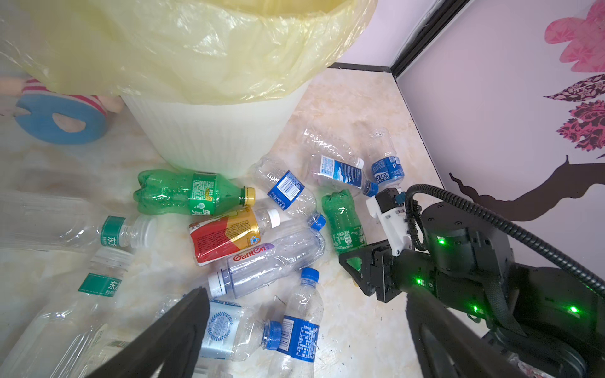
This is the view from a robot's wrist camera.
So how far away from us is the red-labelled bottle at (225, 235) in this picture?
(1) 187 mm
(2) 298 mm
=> 2
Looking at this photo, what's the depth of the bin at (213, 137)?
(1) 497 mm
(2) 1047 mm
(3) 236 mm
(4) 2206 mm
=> 3
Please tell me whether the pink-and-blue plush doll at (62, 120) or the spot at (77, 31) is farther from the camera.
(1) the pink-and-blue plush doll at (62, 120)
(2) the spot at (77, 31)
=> 1
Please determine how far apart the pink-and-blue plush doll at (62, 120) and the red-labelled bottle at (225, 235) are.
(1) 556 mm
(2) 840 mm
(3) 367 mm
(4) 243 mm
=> 4
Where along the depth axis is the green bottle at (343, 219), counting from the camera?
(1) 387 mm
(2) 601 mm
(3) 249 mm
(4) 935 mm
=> 1
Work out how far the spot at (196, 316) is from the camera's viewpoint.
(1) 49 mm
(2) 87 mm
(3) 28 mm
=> 2
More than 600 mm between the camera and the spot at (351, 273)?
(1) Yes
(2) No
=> 2
